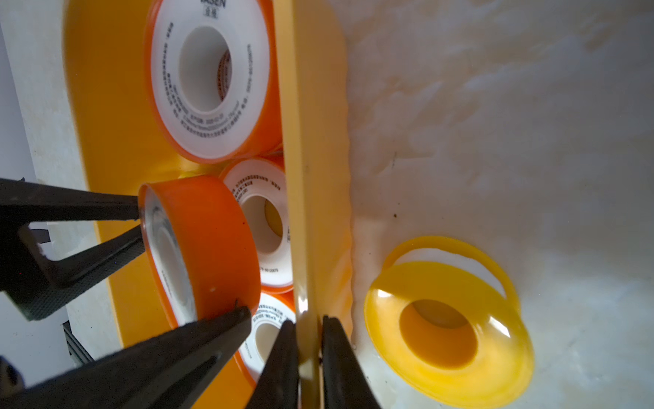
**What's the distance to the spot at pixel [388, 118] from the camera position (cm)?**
11.7 centimetres

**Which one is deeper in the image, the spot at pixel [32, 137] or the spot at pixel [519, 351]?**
the spot at pixel [32, 137]

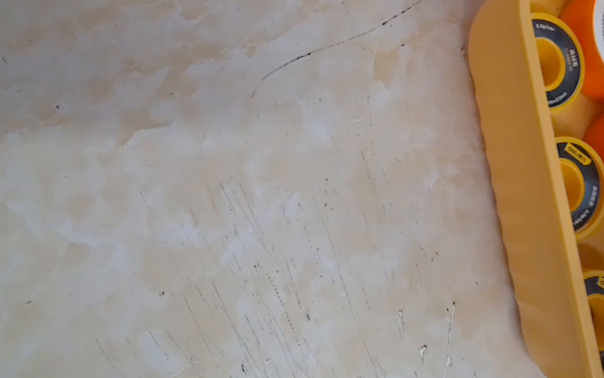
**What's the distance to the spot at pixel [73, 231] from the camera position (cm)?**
22.4 centimetres

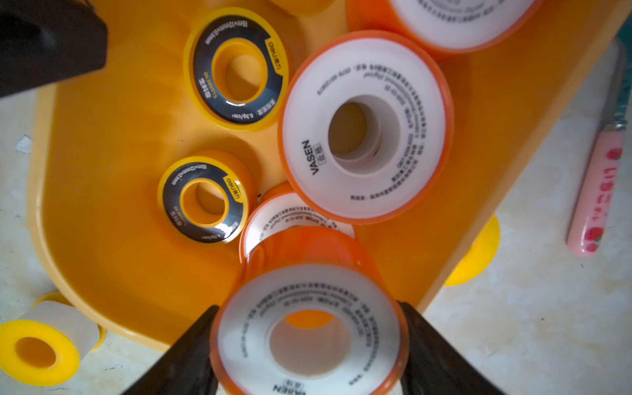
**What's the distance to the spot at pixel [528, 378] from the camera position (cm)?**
20.5 centimetres

